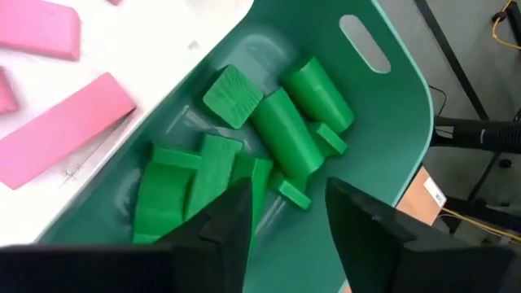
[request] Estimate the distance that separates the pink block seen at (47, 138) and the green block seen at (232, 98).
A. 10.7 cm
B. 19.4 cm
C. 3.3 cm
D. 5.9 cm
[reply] A.
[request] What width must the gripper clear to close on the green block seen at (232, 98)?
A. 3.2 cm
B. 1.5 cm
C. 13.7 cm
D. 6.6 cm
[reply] A.
